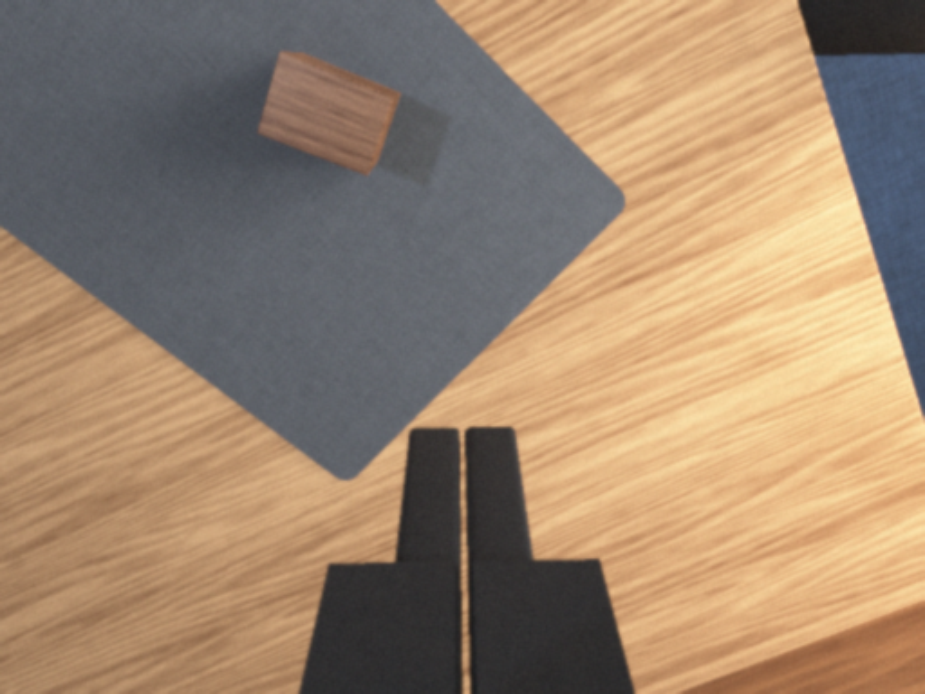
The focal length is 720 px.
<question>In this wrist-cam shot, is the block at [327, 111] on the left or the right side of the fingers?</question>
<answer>Left</answer>
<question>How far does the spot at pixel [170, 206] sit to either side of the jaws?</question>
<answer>Left by 7.6 inches</answer>
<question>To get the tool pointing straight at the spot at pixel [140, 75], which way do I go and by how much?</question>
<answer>Left by 7.9 inches / up by 2.3 inches</answer>
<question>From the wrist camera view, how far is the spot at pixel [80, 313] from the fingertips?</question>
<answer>About 17.3 inches</answer>
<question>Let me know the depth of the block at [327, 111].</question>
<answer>About 15.8 inches</answer>
